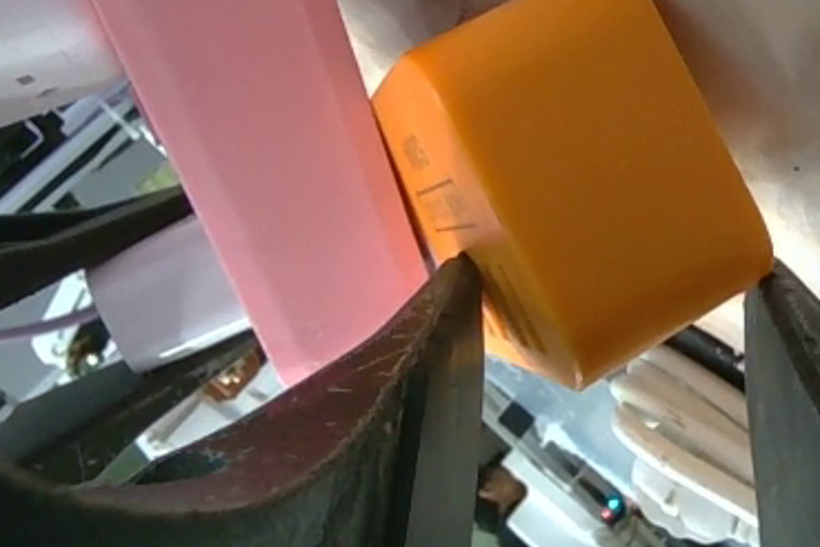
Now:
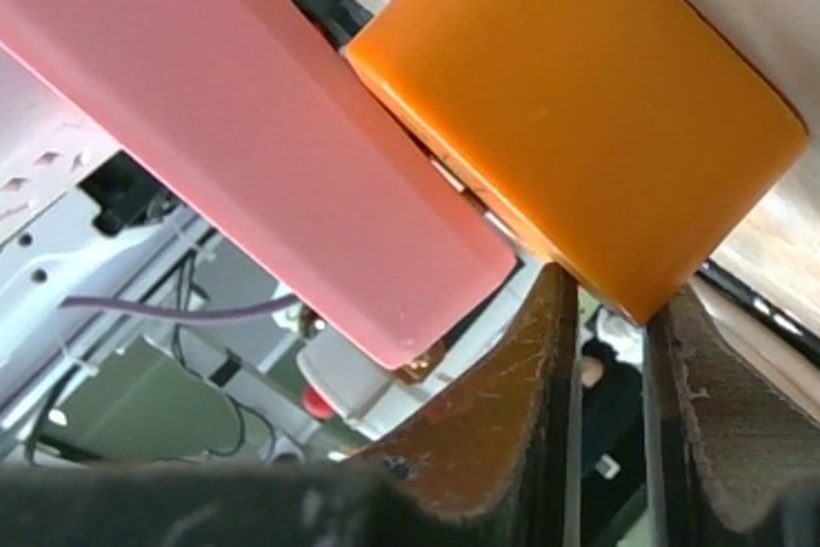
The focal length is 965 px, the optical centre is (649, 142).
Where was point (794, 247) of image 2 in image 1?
hidden
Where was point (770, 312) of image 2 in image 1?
hidden
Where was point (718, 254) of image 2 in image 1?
hidden
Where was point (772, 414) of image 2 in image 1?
on the gripper
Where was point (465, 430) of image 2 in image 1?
on the gripper
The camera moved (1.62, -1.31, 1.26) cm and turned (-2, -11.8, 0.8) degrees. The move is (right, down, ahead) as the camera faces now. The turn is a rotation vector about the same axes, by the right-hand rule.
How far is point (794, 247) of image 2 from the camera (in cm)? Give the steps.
In image 1: hidden, so can't triangulate
Depth by eye ≈ 17.4 cm
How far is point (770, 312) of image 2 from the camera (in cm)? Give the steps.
In image 1: hidden, so can't triangulate
Depth by eye ≈ 25.6 cm
